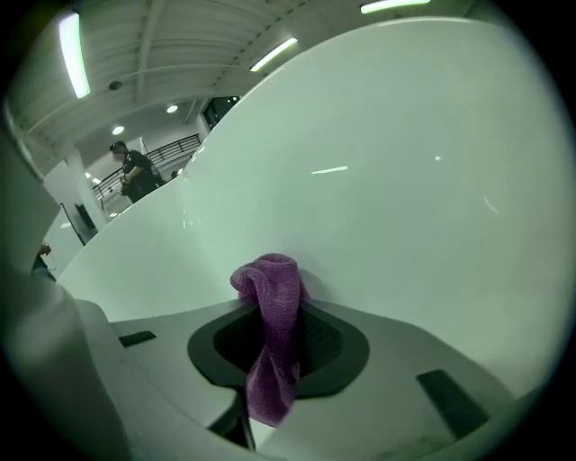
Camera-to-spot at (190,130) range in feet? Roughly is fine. 19 feet
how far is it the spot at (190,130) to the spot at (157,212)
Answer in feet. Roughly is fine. 31 feet
